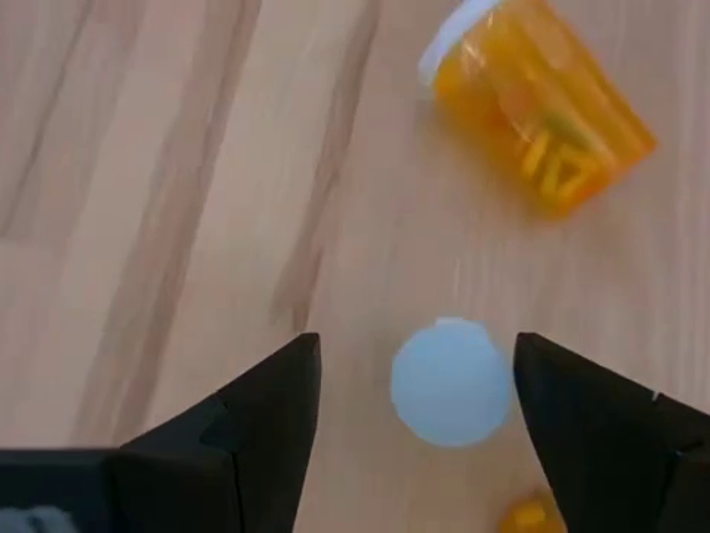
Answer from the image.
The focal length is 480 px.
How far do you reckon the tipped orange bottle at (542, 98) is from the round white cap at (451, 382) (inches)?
They're about 3.6 inches apart.

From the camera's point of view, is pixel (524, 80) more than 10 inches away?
Nope.

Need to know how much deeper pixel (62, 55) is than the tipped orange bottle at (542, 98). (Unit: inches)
Depth difference is 2.2 inches.

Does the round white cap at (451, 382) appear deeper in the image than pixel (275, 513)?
Yep.

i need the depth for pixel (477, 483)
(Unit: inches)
Somewhere near 6.0 inches.

